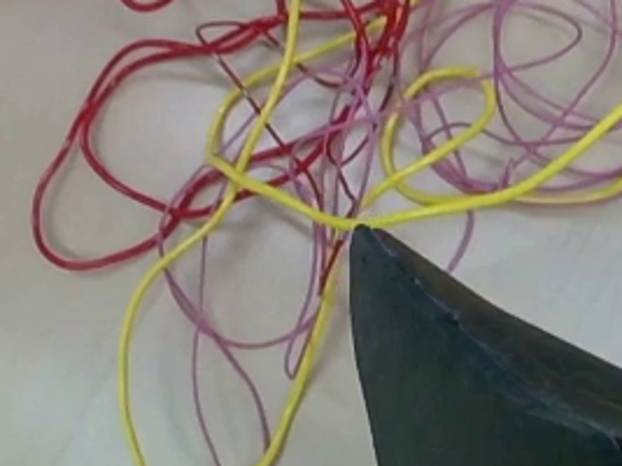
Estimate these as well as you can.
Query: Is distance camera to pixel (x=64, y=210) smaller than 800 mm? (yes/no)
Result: Yes.
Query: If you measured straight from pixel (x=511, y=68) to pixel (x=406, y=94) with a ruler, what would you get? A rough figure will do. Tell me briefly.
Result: Around 32 mm, point to point.
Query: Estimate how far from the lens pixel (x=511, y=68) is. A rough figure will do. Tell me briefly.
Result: About 290 mm.
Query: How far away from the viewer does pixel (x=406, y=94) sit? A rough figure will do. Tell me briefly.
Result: 294 mm from the camera.
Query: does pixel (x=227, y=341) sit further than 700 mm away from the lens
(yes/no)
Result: No.
